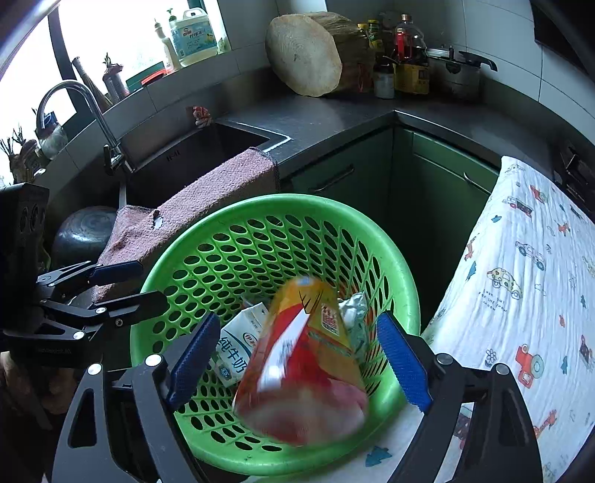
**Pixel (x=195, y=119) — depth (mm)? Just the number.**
619

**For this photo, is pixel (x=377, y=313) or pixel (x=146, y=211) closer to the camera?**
pixel (x=377, y=313)

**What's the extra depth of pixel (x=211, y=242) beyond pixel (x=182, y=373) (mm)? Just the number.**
202

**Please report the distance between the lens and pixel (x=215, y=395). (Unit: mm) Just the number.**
224

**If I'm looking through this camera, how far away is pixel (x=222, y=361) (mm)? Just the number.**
245

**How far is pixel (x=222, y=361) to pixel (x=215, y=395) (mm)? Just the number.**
45

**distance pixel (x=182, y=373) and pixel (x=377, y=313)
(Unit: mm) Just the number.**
200

